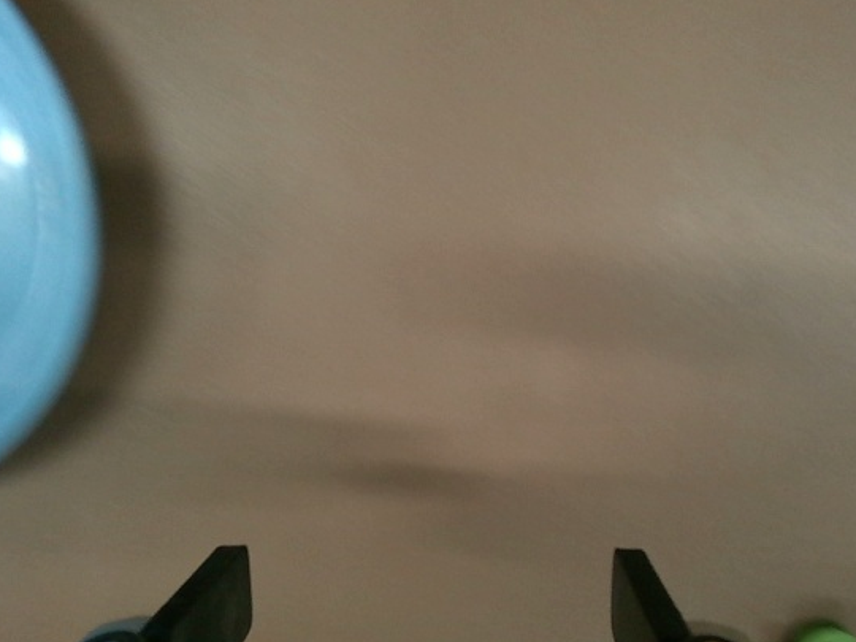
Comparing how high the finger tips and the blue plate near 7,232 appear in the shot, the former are lower.
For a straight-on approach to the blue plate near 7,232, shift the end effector 13.8 centimeters left and 9.7 centimeters up.
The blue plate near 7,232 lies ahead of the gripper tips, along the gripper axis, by 4.0 centimeters.
